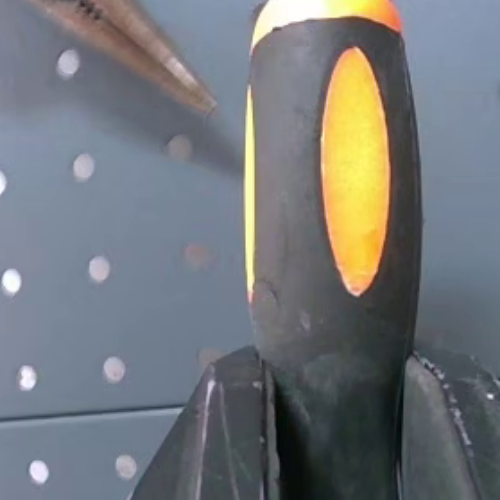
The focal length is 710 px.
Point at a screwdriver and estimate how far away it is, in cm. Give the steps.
Position in the image: (332, 217)
Endpoints: (257, 340), (411, 340)
Span in pixels = 411 − 257 = 154 px
Real span ≈ 1.9 cm
Distance = focal length × real span / span in pixels = 710 × 1.9 / 154 = 8.8 cm
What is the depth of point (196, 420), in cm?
7.7
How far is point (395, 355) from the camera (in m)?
0.088
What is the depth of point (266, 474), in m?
0.071
